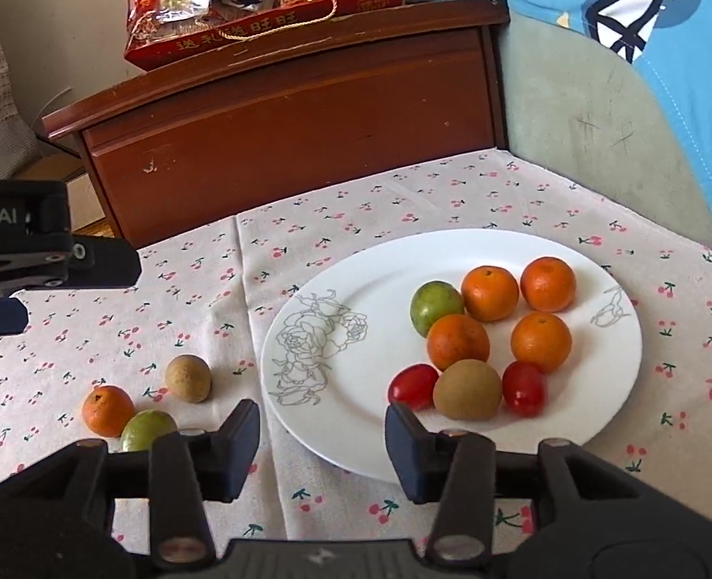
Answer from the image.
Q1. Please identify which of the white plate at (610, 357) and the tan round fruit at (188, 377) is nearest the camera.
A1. the white plate

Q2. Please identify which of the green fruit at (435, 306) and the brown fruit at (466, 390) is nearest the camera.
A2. the brown fruit

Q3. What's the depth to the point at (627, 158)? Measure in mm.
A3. 308 millimetres

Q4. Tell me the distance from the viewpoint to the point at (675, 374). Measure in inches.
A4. 7.6 inches

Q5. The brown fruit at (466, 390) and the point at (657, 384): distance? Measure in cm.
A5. 10.2 centimetres

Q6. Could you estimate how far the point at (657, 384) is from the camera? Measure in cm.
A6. 19.3 centimetres

